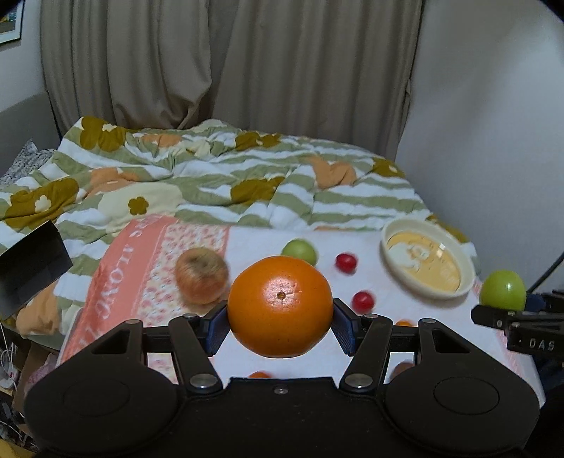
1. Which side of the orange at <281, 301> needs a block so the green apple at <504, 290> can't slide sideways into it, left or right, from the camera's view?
right
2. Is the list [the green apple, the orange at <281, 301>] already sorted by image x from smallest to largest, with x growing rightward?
no
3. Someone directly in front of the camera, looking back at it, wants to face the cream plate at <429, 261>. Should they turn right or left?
left
